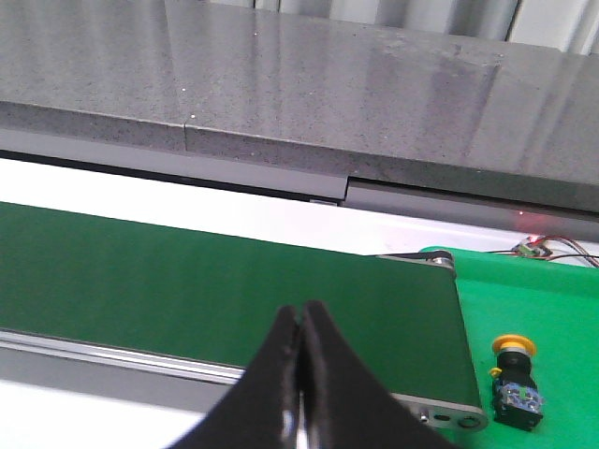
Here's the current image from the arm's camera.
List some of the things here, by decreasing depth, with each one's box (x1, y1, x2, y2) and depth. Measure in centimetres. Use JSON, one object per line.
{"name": "dark green board", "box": [449, 249, 599, 449], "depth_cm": 52.0}
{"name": "dark green board", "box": [0, 203, 479, 406], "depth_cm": 40.0}

